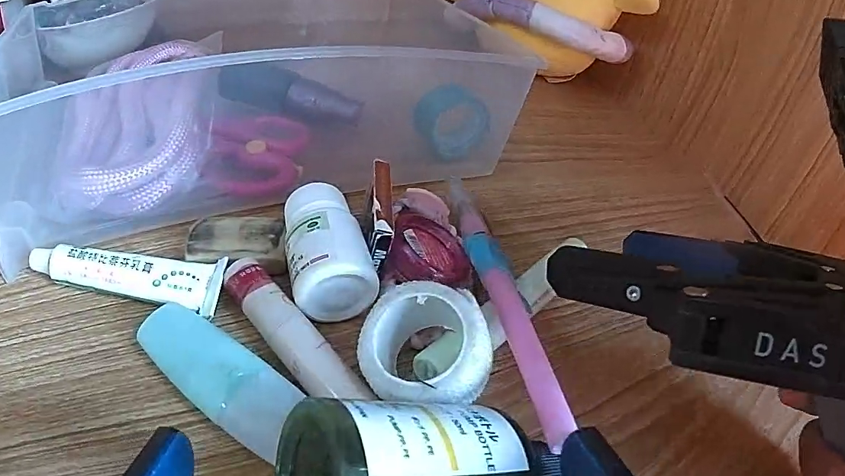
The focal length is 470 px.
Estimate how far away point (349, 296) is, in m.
0.158
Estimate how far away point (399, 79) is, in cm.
17.5
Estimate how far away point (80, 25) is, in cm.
20.9
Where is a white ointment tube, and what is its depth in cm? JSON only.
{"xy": [282, 323], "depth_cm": 14.7}
